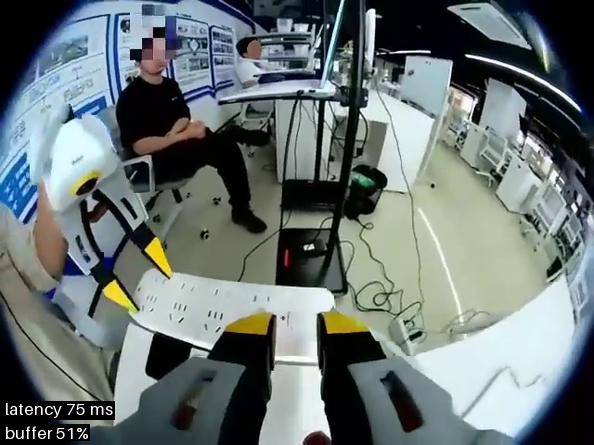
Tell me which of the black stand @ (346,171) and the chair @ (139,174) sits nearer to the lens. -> black stand
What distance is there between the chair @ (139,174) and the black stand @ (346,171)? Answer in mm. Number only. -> 1044
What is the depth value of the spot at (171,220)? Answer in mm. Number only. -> 1252
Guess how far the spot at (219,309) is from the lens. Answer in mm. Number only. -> 165
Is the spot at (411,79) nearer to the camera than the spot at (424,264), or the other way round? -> spot at (424,264)
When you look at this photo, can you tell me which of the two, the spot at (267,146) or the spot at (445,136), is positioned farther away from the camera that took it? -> spot at (445,136)
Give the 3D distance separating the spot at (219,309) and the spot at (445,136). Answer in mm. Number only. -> 4955
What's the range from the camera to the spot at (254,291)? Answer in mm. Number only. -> 184
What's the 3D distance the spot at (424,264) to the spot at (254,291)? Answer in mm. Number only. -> 1260
